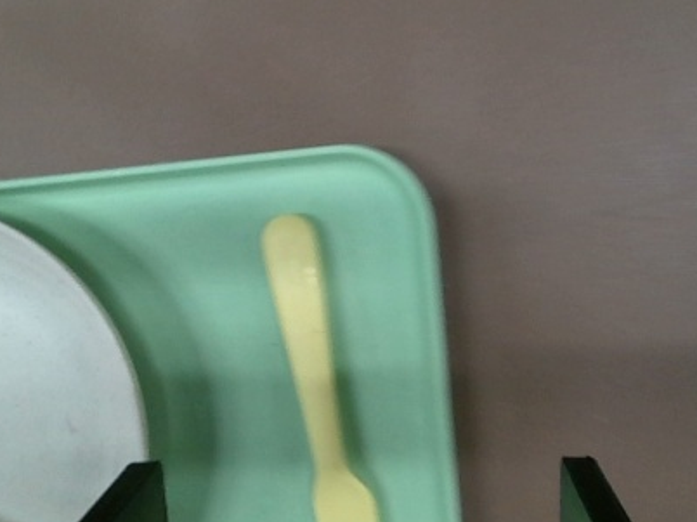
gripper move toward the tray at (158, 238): Left by 0.091 metres; up by 0.041 metres; forward by 0.118 metres
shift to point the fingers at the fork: Left by 0.014 metres; down by 0.063 metres
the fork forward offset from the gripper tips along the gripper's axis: 0.095 metres
